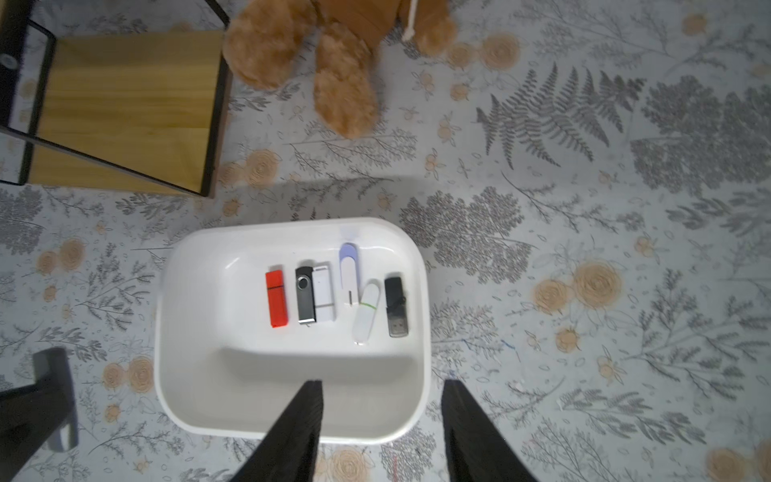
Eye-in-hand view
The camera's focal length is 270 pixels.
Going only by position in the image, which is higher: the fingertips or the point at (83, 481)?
The fingertips
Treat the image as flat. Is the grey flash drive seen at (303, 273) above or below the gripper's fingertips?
Above
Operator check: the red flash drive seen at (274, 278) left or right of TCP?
Left
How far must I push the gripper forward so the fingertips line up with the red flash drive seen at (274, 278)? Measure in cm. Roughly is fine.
18 cm
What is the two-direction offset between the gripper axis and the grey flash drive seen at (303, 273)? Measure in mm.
Left by 85 mm, down by 70 mm
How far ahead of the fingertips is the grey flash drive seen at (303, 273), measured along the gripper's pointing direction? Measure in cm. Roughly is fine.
18 cm
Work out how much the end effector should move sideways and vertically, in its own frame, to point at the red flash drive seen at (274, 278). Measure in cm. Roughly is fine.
Left by 12 cm, down by 8 cm
